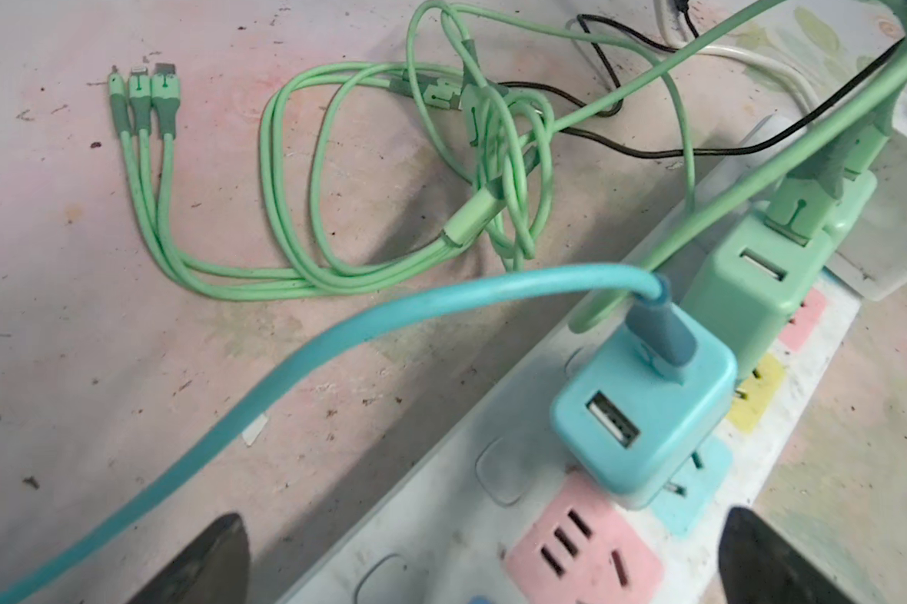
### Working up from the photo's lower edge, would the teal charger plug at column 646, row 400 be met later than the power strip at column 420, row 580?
yes

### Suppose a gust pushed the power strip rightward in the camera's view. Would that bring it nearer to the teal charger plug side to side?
yes

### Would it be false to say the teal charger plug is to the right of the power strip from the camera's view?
no

